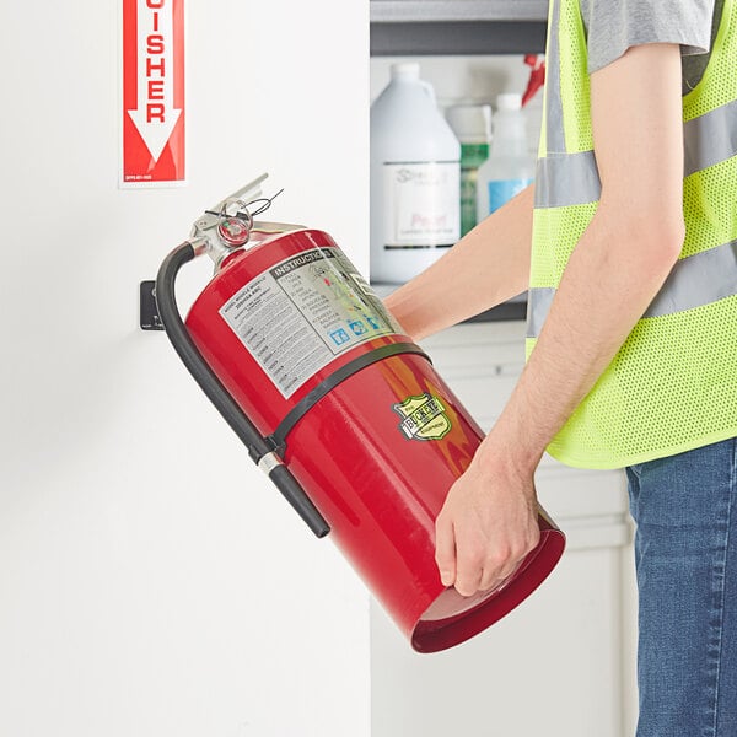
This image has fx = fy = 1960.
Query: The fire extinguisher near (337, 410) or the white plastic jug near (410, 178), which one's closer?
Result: fire extinguisher
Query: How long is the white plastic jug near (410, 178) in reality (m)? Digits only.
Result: 0.30
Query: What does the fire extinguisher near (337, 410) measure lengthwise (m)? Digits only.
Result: 0.49
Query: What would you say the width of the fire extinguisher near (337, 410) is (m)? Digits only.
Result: 0.19
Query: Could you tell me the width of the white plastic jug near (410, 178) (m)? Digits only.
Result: 0.12
